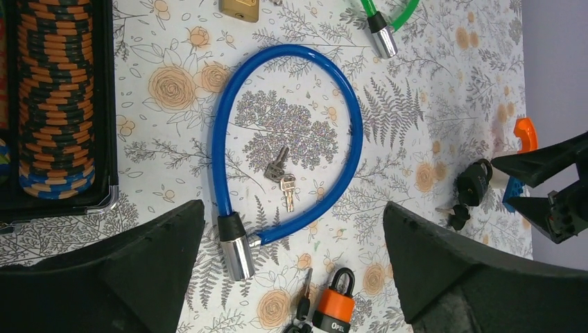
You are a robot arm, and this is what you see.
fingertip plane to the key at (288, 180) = 11.4 centimeters.
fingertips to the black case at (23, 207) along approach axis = 1.4 centimeters.
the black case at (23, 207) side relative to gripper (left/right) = Left.
